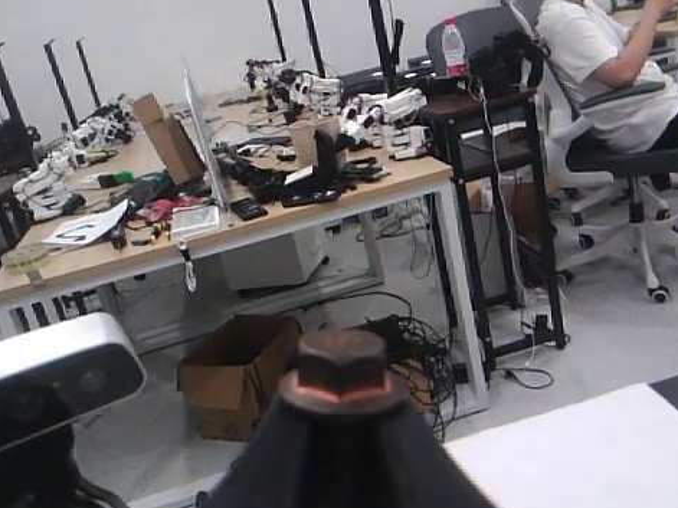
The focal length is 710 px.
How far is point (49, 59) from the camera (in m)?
3.798
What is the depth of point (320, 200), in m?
1.778
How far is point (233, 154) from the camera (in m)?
2.407
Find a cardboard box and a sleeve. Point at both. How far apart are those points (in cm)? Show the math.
Cardboard box: at (231, 376), depth ≈ 206.1 cm
Sleeve: at (579, 46), depth ≈ 220.6 cm
Difference in the image plane ≈ 145.4 cm
Depth difference = 220.6 − 206.1 = 14.5 cm
Straight-line distance = √(difference in the image plane² + depth difference²) = √(145.4² + 14.5²) = 146.1 cm
